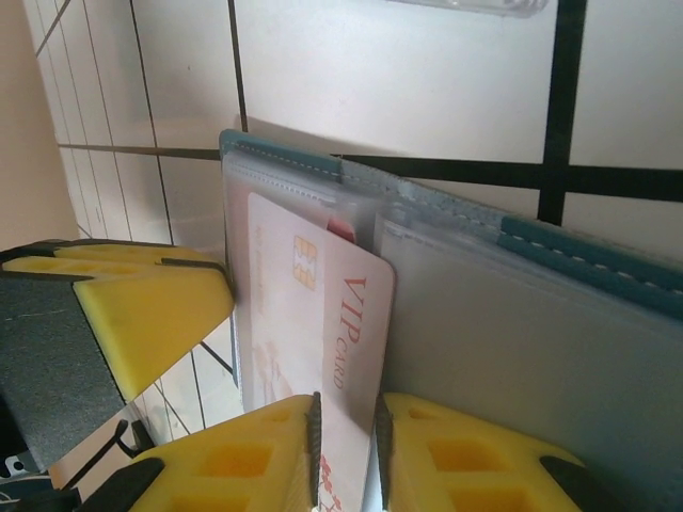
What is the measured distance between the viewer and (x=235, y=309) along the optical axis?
0.16 m

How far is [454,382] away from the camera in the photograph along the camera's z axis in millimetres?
83

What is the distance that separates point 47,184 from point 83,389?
553 millimetres

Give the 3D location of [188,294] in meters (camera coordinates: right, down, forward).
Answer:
(-0.045, 0.010, 0.123)

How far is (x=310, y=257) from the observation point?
0.11 meters

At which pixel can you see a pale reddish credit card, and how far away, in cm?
[320, 321], 10.9 cm

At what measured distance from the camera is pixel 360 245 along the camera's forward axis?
9.2cm

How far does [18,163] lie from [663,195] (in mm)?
664

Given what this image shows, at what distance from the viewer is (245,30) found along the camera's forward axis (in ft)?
0.40

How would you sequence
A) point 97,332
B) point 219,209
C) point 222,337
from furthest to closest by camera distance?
point 222,337 > point 219,209 > point 97,332

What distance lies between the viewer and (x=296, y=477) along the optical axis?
0.07m

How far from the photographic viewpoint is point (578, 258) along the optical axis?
0.06 m

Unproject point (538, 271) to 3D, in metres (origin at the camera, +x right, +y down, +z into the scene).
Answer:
(0.031, 0.002, 0.066)

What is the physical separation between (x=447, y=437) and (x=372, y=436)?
0.108 feet

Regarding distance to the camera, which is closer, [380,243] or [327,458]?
[380,243]

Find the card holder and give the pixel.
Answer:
(534, 352)

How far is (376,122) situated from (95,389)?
9.9cm

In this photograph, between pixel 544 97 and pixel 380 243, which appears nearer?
pixel 544 97

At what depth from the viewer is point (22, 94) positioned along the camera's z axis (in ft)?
1.67
